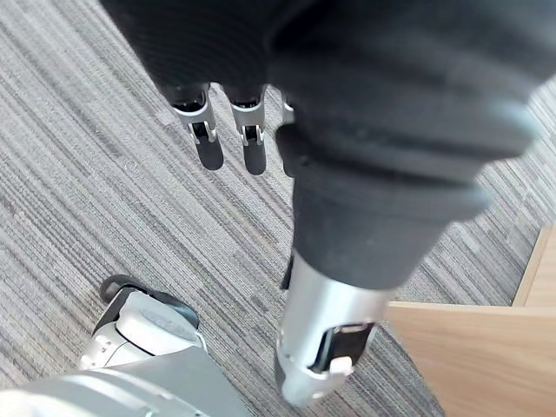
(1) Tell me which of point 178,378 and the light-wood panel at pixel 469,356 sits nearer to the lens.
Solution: point 178,378
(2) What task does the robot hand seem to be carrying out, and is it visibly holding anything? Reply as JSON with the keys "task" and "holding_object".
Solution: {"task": "unclear; the hand appears to be hanging idle above the floor", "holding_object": false}
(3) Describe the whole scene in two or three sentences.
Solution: A black and silver robotic hand fills the upper part of the view, with its jointed fingers pointing down over a grey striped floor. Part of a white or silver robot with a black-trimmed end shows at the lower left. A light tan, wood-like piece of furniture is at the lower right.
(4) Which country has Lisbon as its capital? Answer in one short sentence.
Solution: Lisbon is the capital of Portugal.
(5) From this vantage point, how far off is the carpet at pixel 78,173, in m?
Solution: 0.518 m
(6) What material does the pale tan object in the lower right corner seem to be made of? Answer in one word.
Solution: Wood
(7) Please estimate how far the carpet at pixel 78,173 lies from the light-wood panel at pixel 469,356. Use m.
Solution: 0.796 m
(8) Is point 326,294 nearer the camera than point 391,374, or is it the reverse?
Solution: point 326,294
